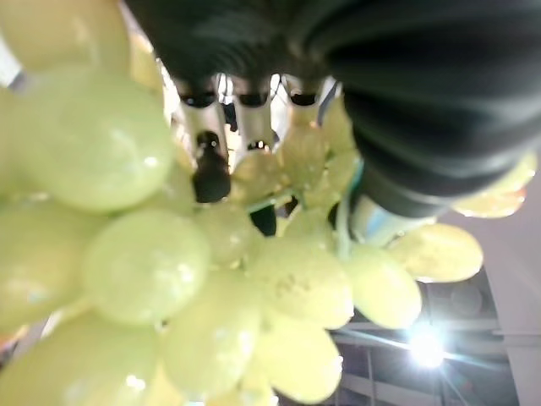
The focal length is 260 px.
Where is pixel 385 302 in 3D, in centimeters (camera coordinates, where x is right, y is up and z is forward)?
(4.2, -3.1, 10.1)

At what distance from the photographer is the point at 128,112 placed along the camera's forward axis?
0.05 m

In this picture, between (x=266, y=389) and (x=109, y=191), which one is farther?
(x=266, y=389)

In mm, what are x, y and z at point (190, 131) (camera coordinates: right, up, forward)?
(-35, 37, 111)

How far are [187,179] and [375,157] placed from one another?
6.3 cm

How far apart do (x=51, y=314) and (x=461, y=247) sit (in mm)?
138

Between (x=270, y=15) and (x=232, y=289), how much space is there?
66mm

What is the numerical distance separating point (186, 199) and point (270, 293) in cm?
4.2

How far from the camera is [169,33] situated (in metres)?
0.07

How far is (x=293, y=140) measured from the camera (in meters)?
0.12

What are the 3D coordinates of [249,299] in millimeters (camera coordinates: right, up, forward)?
(-7, -22, 73)

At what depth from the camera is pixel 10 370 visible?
0.211 feet

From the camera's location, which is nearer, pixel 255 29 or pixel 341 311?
pixel 255 29

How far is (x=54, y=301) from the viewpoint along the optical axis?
0.213ft

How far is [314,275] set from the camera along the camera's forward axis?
0.09 m

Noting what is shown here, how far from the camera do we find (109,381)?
0.06m

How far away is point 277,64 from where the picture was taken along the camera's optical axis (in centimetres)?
7.8

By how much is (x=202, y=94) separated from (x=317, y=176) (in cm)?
5.6

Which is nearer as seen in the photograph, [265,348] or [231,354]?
[231,354]

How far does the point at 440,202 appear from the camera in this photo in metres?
0.06

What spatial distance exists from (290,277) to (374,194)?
37 mm
